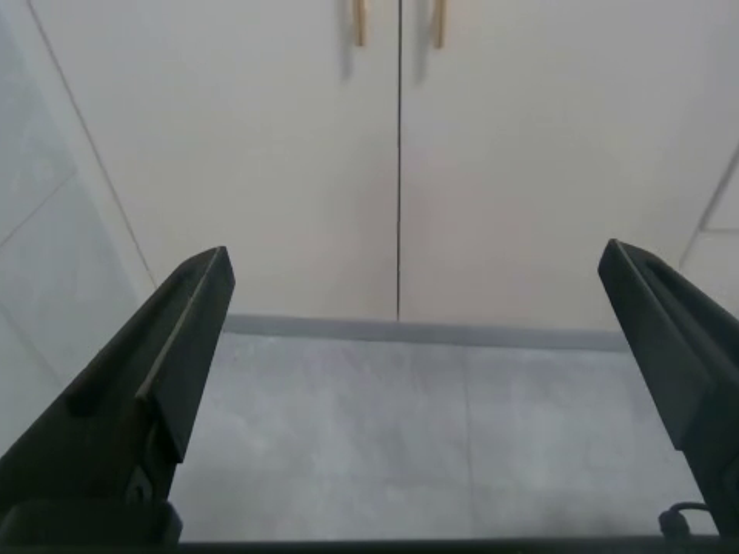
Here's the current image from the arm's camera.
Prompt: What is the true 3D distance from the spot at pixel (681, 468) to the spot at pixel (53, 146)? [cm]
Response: I get 101.4cm.

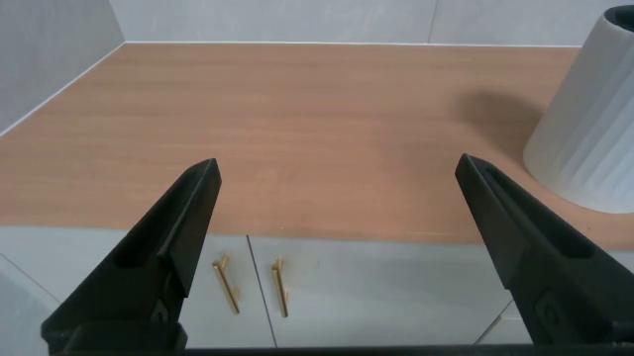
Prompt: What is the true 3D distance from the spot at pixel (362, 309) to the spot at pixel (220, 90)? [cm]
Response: I get 48.1cm.

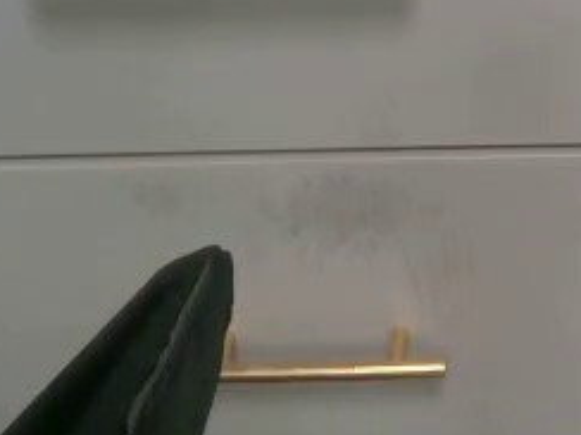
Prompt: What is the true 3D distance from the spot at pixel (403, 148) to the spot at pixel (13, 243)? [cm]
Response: I get 19.5cm.

